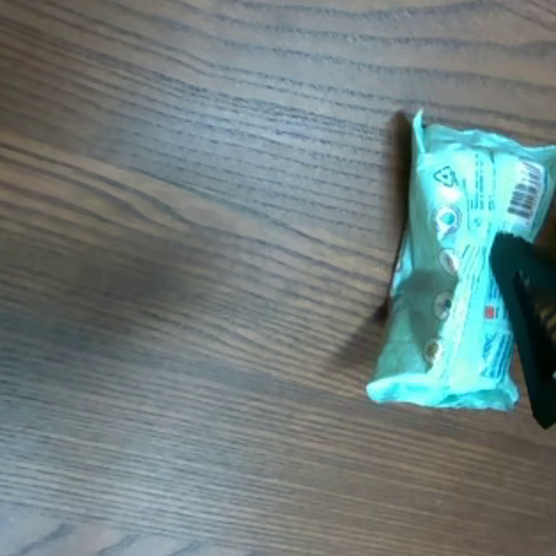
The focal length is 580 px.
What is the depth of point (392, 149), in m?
0.257
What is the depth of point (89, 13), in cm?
21.7
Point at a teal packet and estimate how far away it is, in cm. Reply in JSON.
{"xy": [484, 177], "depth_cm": 23.9}
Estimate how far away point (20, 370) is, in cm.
24.1
